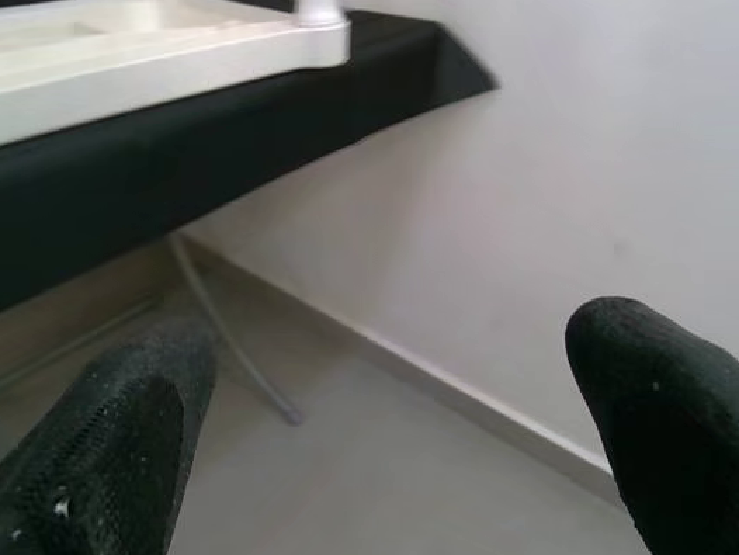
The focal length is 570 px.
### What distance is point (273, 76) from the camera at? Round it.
About 56 centimeters.

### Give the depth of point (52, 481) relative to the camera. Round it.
About 6 centimeters.

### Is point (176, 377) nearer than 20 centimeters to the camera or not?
Yes.

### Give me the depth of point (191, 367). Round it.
About 9 centimeters.

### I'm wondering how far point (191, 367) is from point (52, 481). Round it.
About 3 centimeters.

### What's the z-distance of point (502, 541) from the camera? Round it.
About 89 centimeters.

